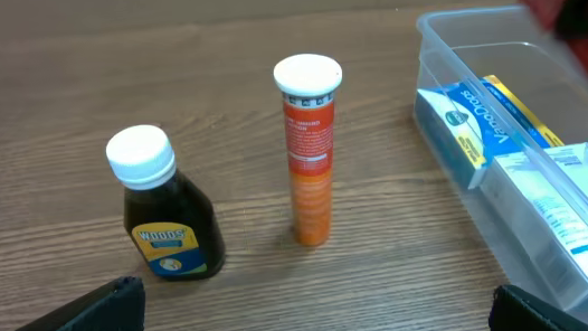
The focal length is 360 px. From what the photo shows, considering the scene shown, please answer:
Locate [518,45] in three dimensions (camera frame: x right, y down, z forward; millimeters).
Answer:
(215, -115, 334)

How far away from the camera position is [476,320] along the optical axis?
0.722 feet

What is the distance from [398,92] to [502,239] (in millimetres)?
208

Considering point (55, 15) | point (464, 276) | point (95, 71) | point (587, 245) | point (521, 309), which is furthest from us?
point (55, 15)

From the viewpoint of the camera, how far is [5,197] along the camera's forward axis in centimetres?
31.9

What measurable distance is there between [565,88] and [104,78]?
0.546 meters

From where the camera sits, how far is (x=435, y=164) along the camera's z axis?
320 millimetres

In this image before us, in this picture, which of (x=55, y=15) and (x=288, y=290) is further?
(x=55, y=15)

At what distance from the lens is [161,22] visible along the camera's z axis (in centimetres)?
56.4

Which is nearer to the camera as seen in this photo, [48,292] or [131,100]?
[48,292]

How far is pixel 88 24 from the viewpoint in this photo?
551 mm

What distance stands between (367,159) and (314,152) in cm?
14.3

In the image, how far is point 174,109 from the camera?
40.3 centimetres

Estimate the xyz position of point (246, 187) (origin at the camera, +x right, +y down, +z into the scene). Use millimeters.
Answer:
(-40, 19, 313)

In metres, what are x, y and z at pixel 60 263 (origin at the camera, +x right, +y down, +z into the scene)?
(-0.167, 0.071, 0.269)

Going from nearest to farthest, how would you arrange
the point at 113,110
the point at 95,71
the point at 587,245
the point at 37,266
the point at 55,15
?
the point at 587,245, the point at 37,266, the point at 113,110, the point at 95,71, the point at 55,15

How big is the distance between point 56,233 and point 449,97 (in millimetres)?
338

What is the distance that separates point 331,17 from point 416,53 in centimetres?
16.0

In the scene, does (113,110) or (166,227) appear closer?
(166,227)

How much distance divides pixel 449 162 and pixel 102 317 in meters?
0.285

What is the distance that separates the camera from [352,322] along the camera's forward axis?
22.5 centimetres

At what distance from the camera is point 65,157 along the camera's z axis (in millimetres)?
354

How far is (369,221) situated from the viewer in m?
0.280
